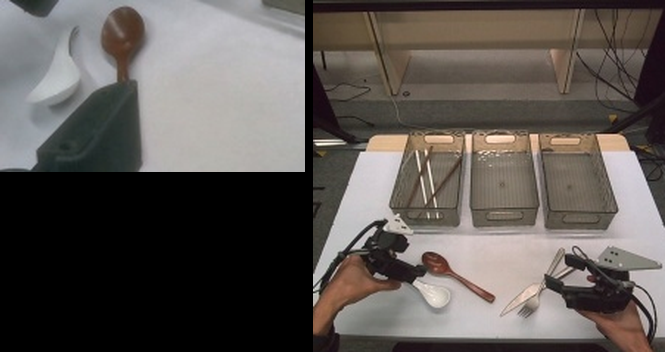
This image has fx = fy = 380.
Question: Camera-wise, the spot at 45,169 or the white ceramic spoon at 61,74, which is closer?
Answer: the spot at 45,169

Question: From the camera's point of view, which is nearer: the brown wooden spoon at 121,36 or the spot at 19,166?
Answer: the spot at 19,166

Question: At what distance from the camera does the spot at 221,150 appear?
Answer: 22.4 centimeters

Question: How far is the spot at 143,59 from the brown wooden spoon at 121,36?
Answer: 2.9 centimeters

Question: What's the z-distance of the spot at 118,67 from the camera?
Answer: 31.4 centimeters

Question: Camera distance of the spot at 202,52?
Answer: 30.1 centimeters

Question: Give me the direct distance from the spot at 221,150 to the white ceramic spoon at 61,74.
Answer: 17.1 centimeters

